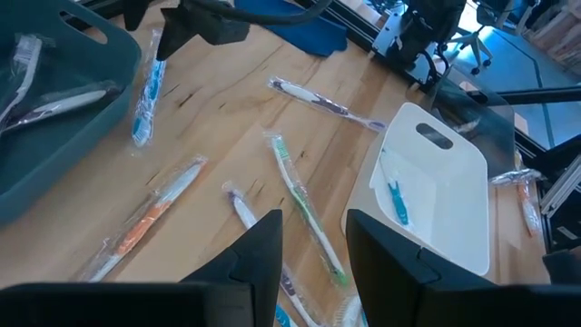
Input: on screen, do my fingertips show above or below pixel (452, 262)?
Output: Above
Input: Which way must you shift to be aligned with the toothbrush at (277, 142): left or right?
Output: Left
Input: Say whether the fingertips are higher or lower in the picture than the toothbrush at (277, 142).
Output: Lower
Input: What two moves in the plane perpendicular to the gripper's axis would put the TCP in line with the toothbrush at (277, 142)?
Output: Left by 3.0 centimeters, down by 4.1 centimeters
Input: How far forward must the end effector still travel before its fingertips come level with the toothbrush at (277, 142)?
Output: About 25.6 centimeters
